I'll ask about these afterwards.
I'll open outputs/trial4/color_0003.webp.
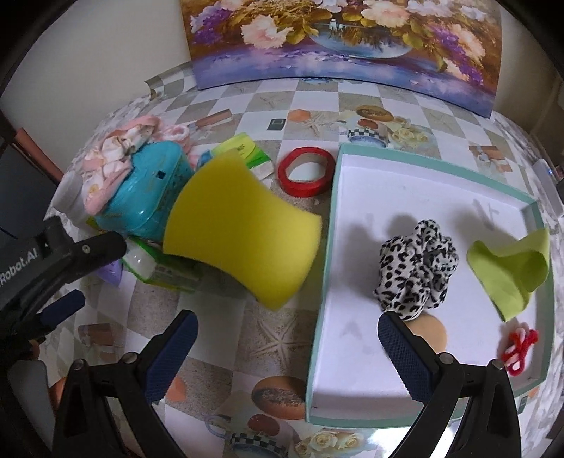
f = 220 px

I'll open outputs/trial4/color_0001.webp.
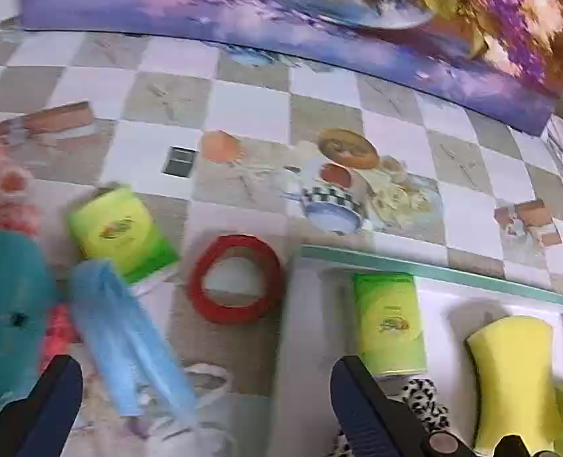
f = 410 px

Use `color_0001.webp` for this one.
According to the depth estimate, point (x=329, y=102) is 35.1 centimetres from the camera.
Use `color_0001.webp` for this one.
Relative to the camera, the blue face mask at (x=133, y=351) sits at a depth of 17.2 centimetres.
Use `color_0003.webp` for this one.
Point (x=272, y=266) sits 13.3 centimetres from the camera.
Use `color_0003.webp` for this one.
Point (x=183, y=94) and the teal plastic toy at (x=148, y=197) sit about 38.6 centimetres from each other.
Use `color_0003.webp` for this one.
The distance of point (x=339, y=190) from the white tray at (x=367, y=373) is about 16.3 centimetres.
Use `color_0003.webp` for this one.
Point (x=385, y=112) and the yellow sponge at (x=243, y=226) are 26.4 centimetres apart.
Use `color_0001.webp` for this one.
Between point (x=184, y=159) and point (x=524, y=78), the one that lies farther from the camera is point (x=524, y=78).
